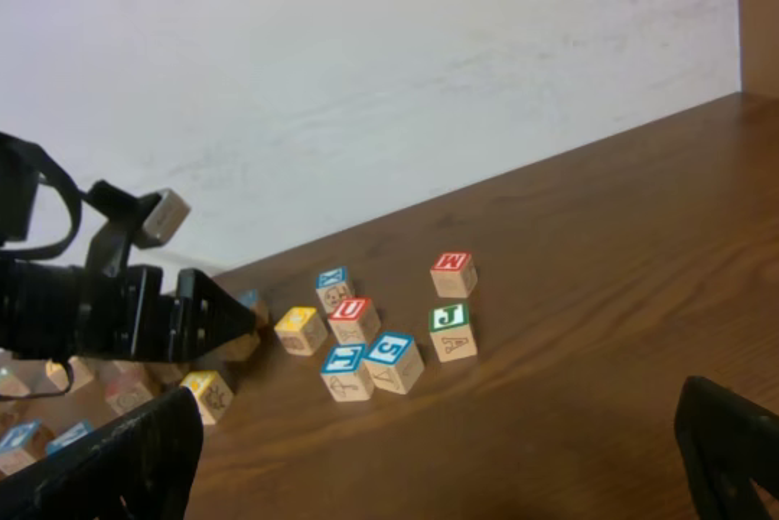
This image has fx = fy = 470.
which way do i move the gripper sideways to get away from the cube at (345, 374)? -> right
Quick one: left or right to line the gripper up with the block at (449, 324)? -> right
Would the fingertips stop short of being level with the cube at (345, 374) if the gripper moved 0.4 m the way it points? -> nope
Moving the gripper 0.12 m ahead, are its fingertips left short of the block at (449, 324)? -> yep
